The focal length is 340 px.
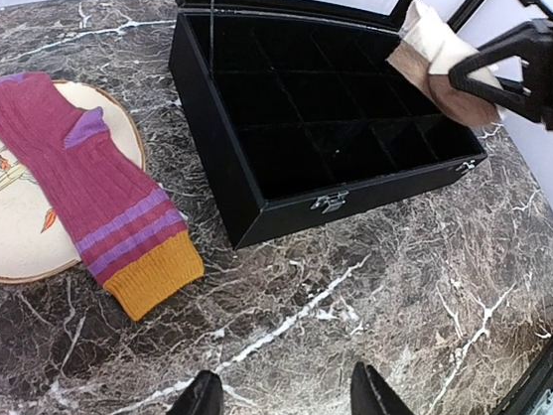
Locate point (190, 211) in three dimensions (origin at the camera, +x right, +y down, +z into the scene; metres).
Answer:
(-0.076, 0.004, 0.295)

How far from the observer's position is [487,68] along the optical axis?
0.208 meters

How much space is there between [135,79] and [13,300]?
260 millimetres

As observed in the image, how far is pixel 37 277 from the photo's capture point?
0.197 m

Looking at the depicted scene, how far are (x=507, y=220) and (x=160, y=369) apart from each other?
544 millimetres

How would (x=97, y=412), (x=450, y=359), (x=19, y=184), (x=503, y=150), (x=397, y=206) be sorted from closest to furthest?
(x=97, y=412), (x=19, y=184), (x=450, y=359), (x=397, y=206), (x=503, y=150)

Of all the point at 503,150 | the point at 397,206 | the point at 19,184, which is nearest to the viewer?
the point at 19,184

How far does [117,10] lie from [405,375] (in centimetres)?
57.1

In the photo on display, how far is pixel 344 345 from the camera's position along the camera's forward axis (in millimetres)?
286

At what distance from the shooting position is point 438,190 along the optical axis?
0.437 metres

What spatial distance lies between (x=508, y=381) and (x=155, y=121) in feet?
1.722

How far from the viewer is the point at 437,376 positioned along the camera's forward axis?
301 mm

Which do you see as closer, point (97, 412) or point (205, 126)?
point (97, 412)

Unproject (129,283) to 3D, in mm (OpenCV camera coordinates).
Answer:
(-109, 57, 234)

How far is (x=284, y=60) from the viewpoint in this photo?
0.404 meters

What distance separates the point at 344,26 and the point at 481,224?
1.131 ft

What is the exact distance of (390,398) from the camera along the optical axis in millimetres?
68

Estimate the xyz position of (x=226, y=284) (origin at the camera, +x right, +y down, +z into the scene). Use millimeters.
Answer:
(-41, 64, 277)

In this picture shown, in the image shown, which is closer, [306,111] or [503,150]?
[306,111]

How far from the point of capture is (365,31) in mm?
432

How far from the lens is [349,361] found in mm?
280

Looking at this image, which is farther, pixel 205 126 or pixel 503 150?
pixel 503 150

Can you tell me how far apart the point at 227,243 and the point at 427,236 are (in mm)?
244
